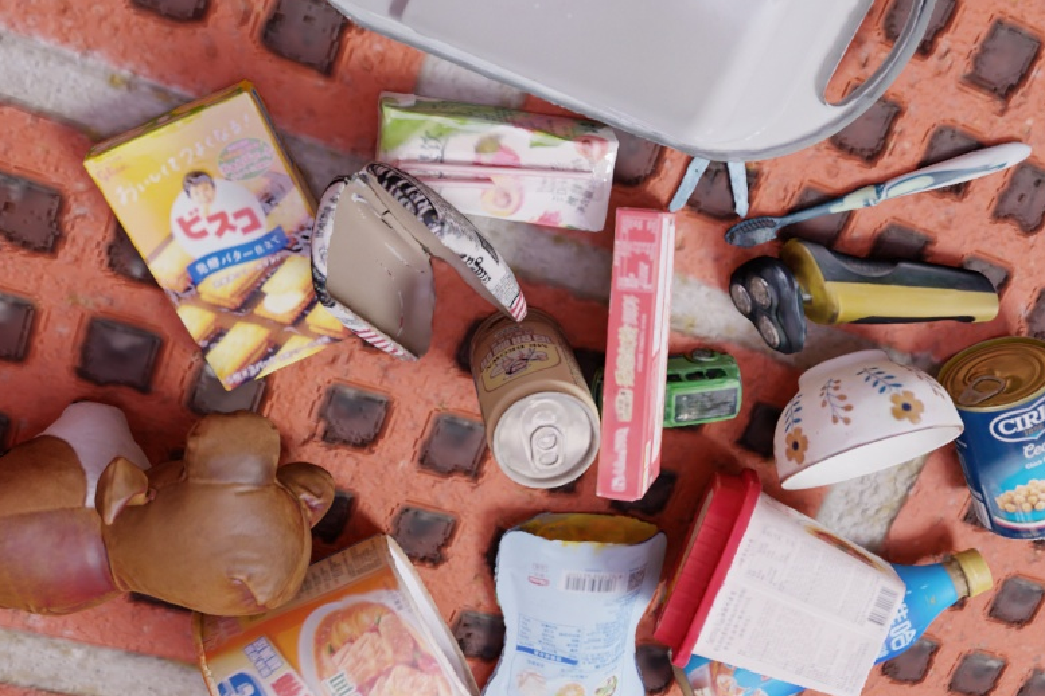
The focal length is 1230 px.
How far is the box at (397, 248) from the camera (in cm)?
60.6
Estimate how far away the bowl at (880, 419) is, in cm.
74.0
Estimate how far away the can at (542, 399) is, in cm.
66.5
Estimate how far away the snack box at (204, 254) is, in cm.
63.7
